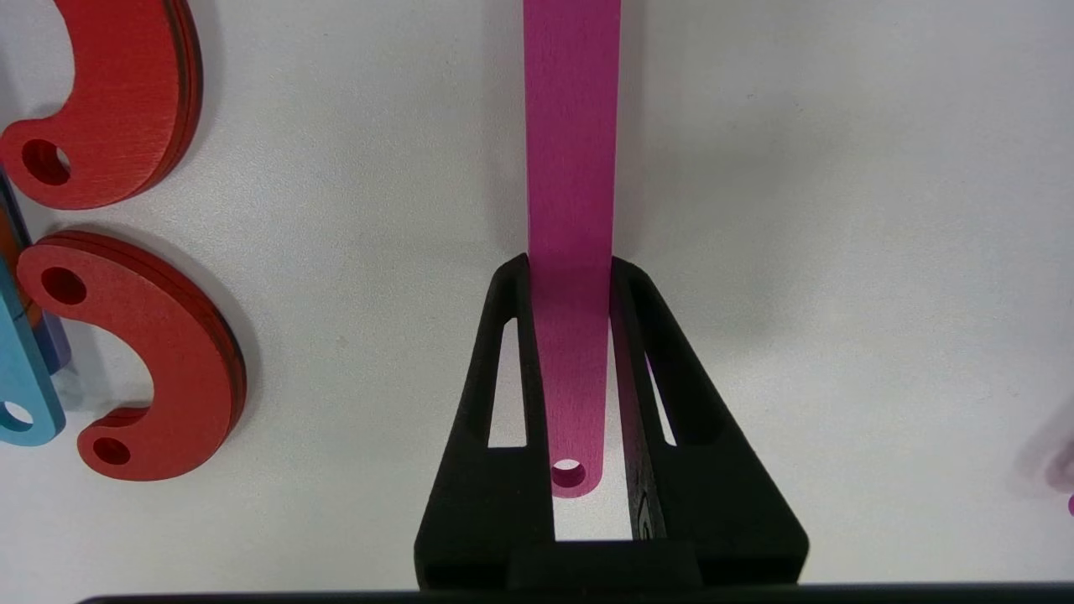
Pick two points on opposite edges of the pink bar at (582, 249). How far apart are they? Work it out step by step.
True size ≈ 1.7 cm
Edges: (528, 249), (612, 249)
Size in pixels = 612 - 528 = 84 px
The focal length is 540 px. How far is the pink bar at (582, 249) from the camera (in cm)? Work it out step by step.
Depth = focal length · true size / size in pixels = 540 · 1.7 / 84 = 10.9 cm
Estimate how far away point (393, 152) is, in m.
0.119
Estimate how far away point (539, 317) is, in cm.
11.7
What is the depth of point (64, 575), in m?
0.180
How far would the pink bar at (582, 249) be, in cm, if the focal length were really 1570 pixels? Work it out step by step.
Depth = focal length · true size / size in pixels = 1570 · 1.7 / 84 = 31.8 cm
